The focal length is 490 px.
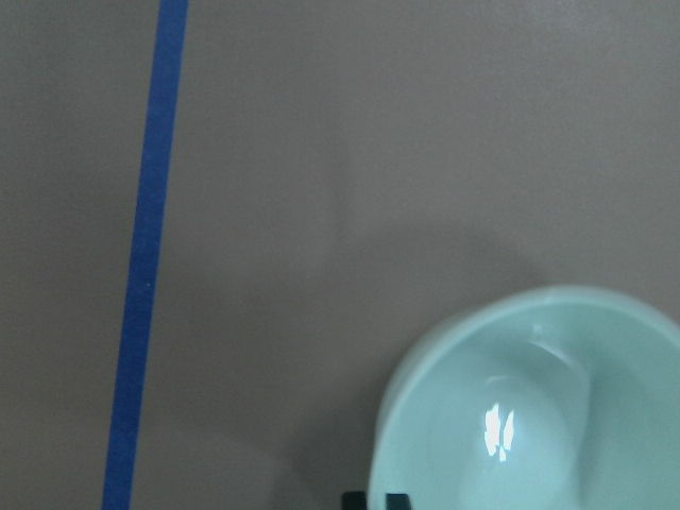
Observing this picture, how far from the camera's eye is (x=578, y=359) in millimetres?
191

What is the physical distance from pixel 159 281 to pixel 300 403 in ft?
0.226

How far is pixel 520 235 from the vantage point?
19.4 cm

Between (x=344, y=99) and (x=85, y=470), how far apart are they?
0.545 feet

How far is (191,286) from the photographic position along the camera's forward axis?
0.182 m

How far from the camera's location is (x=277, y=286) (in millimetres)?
185

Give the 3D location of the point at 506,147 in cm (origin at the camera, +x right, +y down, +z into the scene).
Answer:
(6.5, -4.3, 19.3)

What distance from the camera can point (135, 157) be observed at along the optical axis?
17.9 centimetres

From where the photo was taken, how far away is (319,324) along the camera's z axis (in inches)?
7.33

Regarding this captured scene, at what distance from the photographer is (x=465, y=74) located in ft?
0.626

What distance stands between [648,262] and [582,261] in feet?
0.093

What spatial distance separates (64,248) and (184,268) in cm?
4.3

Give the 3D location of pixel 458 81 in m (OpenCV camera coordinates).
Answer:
(0.045, -0.068, 0.191)

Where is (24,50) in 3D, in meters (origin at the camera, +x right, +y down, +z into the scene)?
(-0.113, -0.074, 0.175)

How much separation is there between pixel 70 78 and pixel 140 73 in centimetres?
2.5

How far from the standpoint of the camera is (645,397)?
0.611 feet

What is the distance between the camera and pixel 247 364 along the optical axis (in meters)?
0.184

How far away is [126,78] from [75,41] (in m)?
0.022
